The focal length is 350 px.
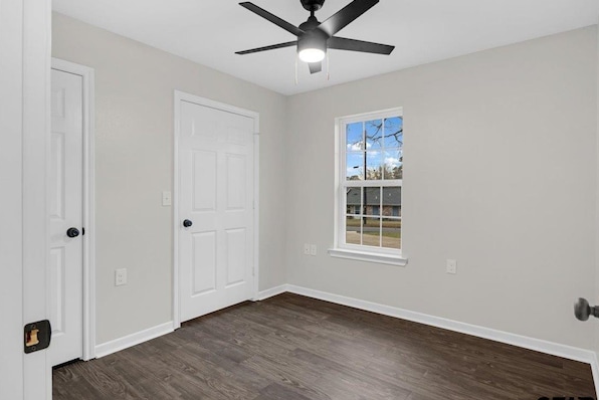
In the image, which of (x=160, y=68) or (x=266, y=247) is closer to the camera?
(x=160, y=68)

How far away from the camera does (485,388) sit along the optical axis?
86.3 inches

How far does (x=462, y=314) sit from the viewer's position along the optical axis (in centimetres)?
308

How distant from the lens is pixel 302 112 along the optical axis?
13.8 ft

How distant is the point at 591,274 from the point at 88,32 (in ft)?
13.4

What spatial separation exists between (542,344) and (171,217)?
322 centimetres

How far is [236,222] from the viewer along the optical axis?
3.75 meters

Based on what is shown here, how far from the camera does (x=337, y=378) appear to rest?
7.61 ft

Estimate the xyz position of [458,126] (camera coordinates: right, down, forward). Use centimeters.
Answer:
(143, -66, 309)

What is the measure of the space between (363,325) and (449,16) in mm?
2627

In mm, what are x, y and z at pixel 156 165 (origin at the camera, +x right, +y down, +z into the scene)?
(-1227, -297, 2960)

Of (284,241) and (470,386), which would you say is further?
(284,241)

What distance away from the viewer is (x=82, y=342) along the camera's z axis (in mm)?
2534

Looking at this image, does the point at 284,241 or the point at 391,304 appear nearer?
the point at 391,304

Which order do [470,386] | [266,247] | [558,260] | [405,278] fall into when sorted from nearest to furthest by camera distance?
1. [470,386]
2. [558,260]
3. [405,278]
4. [266,247]

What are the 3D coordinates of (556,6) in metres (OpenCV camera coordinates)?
(1.68, -1.27, 2.26)

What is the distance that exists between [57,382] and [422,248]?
302 cm

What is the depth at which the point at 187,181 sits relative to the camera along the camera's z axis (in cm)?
325

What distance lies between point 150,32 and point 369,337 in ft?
9.97

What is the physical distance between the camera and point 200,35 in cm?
271

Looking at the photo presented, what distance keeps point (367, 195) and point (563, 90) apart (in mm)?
1907

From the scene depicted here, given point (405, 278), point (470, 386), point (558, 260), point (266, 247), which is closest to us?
point (470, 386)

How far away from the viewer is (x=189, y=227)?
3269 millimetres
